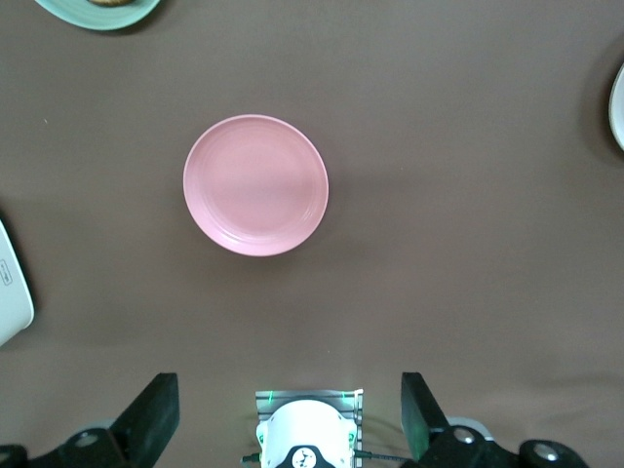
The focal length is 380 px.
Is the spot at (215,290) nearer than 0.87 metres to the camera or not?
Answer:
Yes.
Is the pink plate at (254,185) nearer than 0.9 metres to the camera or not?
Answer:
Yes.
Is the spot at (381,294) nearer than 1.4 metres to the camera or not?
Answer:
Yes.
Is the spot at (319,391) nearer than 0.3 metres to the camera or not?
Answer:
No.
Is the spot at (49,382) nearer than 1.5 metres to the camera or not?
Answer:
Yes.
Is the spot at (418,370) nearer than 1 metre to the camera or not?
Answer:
Yes.
